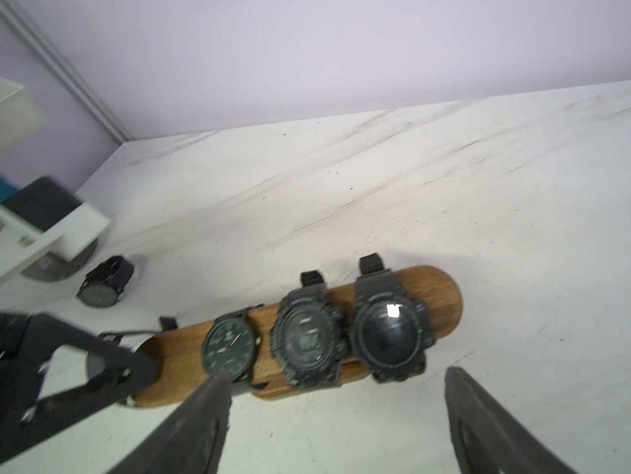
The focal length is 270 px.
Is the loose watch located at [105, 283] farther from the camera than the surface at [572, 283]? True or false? true
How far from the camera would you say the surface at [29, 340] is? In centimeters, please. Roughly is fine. 15
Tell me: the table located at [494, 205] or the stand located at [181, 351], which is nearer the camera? stand
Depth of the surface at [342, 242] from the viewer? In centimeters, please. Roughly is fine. 33
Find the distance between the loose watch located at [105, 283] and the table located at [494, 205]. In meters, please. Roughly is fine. 0.50
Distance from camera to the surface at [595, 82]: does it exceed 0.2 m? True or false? true
